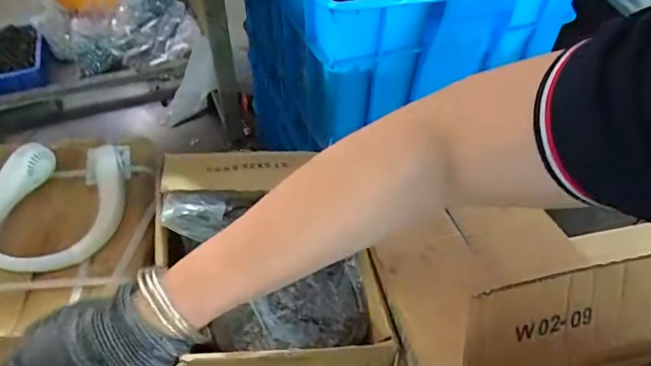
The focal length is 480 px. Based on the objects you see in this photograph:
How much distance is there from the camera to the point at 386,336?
1.740 feet

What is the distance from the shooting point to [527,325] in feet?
1.378

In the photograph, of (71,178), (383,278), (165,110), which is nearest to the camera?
(383,278)

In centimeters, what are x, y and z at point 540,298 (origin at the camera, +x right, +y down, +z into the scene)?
(18.5, 9.9, 41.5)

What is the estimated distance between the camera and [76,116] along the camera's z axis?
4.500 ft

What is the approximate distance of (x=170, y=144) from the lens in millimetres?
1267

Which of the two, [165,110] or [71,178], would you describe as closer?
[71,178]

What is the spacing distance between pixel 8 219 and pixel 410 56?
1.825 ft

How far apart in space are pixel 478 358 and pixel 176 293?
271 millimetres

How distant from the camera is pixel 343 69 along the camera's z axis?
575 mm

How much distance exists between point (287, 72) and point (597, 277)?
48.6 cm

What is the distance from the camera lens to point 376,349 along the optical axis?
503mm

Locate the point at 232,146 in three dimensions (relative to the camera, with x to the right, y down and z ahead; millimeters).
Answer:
(-240, -96, 1243)

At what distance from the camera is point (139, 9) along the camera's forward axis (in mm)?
1534

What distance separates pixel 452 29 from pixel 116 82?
1.086 m

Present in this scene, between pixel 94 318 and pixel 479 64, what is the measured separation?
553 millimetres

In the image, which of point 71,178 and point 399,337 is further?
point 71,178

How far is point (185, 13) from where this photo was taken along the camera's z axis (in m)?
1.490

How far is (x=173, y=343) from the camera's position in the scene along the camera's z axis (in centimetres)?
28.5

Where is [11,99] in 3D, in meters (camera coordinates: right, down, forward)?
(-0.825, -0.219, 1.261)

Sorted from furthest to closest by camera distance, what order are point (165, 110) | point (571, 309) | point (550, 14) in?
point (165, 110) > point (550, 14) > point (571, 309)

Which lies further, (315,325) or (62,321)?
(315,325)

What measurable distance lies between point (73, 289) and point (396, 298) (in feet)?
1.223
